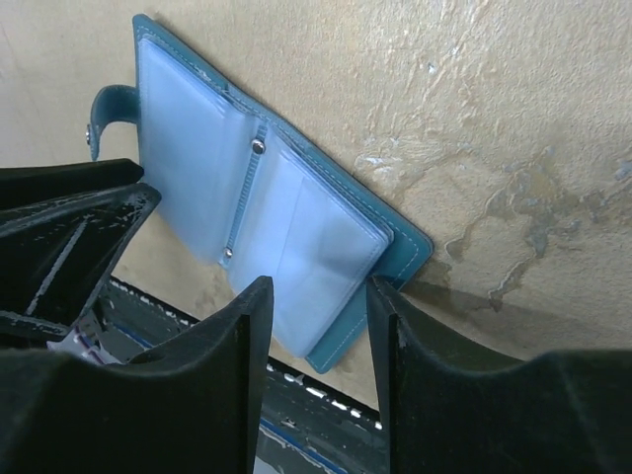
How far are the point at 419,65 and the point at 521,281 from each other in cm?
7.2

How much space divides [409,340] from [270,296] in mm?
63

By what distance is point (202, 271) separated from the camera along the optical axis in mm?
243

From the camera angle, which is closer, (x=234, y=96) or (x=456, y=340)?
(x=456, y=340)

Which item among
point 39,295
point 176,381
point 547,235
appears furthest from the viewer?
point 39,295

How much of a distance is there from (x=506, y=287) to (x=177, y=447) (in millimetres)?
105

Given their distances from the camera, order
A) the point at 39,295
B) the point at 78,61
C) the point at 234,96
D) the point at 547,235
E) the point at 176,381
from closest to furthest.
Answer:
the point at 176,381
the point at 547,235
the point at 234,96
the point at 39,295
the point at 78,61

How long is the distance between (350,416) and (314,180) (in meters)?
0.135

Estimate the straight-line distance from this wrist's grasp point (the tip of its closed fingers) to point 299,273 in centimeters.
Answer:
2.2

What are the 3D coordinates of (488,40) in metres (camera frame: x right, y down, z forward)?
(0.042, -0.051, 0.097)

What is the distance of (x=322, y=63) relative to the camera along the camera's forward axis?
128 mm

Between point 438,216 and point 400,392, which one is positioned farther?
point 438,216

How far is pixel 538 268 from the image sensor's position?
0.374 feet

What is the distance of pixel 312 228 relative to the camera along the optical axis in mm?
153

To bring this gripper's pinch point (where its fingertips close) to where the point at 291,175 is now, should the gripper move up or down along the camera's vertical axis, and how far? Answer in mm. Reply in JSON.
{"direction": "up", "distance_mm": 42}

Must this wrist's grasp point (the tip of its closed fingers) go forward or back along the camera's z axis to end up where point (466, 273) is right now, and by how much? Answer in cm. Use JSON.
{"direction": "back", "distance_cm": 2.0}

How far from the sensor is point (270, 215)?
0.167 meters

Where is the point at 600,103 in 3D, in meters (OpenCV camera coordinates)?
(0.064, -0.032, 0.089)

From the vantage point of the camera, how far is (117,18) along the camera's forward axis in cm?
18.5

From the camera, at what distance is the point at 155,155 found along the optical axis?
196 mm

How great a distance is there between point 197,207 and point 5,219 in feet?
0.252

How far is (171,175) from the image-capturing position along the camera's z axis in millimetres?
196

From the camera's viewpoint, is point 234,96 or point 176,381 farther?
point 234,96

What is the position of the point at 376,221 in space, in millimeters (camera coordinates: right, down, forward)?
(19, -7, 135)

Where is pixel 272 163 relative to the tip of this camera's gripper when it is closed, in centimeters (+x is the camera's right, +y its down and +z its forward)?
(-1.9, -4.7, 0.4)

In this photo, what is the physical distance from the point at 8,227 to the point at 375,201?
5.83 inches

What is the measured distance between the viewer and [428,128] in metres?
0.116
